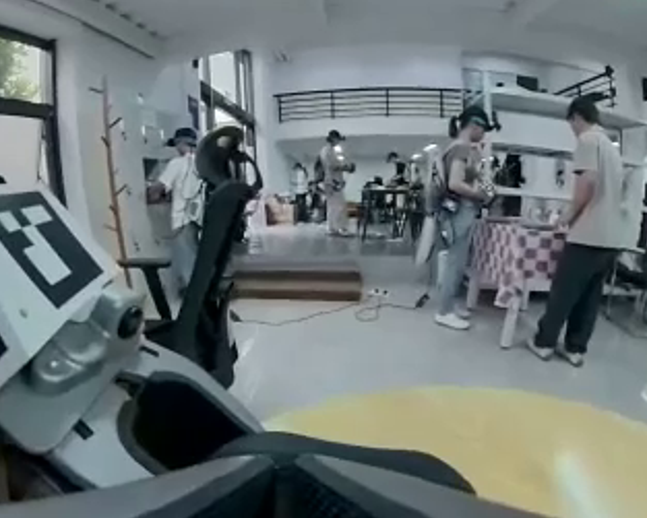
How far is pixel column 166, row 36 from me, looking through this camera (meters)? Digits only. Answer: 2.94
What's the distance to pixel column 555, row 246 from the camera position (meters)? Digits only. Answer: 1.74
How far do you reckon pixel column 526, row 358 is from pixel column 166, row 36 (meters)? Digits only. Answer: 4.46
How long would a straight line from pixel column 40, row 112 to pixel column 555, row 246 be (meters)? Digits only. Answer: 4.02
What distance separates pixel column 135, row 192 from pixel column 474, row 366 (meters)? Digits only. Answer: 2.87
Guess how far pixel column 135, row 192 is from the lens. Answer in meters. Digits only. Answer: 2.44
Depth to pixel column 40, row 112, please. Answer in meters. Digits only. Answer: 1.99
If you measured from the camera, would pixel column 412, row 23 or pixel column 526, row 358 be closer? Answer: pixel column 526, row 358
